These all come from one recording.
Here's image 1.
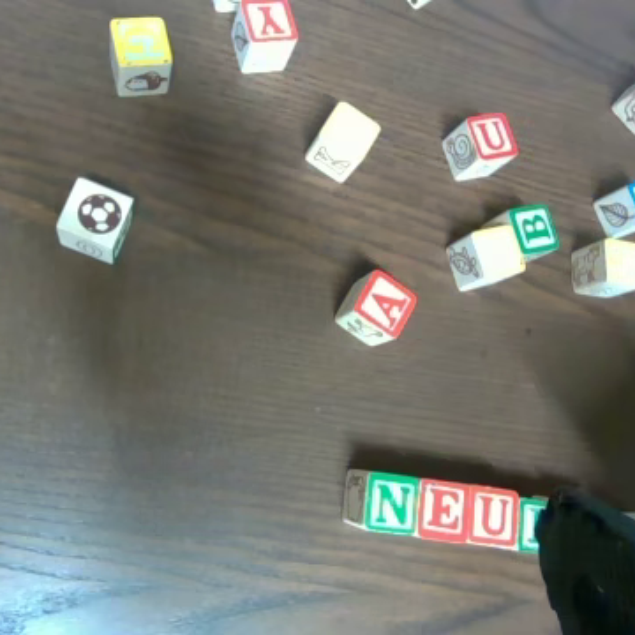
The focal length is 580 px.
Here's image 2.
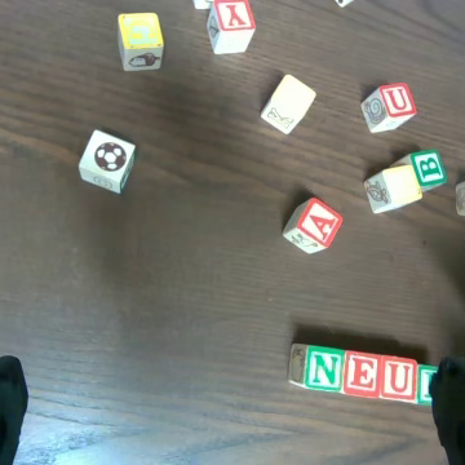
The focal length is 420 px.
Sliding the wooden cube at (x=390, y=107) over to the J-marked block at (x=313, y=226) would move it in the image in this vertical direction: down.
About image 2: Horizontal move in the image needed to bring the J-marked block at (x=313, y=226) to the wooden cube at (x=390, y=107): right.
